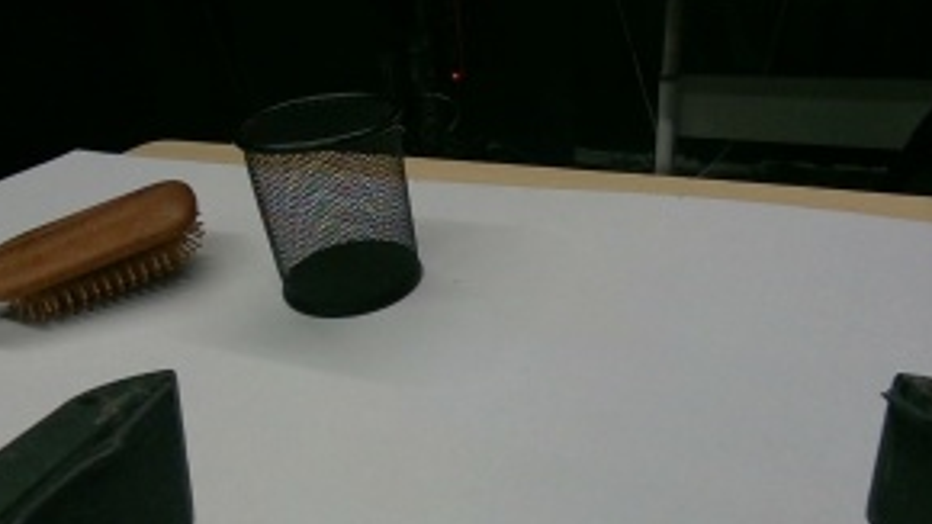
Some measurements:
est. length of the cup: 127 mm
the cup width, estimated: 78 mm
